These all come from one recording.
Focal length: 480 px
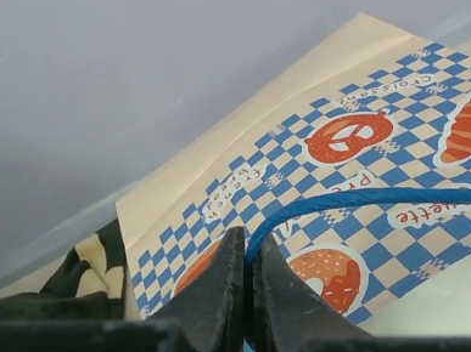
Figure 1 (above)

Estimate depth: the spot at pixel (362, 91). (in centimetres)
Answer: 32.2
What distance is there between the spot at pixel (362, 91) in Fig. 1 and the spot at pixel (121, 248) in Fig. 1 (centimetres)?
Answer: 34.7
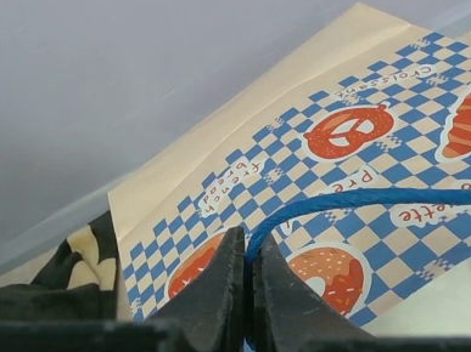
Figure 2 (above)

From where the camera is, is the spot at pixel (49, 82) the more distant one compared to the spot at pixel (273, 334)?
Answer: yes
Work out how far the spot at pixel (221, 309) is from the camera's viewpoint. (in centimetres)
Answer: 8.6
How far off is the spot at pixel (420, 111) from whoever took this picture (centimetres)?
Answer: 27.2
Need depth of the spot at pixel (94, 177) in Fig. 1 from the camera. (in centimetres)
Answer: 57.3
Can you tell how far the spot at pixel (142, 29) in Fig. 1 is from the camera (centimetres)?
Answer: 44.8
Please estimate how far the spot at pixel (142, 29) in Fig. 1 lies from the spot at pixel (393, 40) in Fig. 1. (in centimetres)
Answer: 22.8
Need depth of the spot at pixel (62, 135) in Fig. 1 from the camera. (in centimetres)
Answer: 51.3
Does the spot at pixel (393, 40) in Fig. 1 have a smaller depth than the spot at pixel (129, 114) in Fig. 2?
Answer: yes
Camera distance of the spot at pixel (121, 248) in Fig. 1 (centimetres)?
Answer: 55.2
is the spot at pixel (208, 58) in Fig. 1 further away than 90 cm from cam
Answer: no
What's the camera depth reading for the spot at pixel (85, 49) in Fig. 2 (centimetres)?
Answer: 44.7
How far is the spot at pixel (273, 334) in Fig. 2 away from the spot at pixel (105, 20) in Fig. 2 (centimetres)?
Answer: 41.3
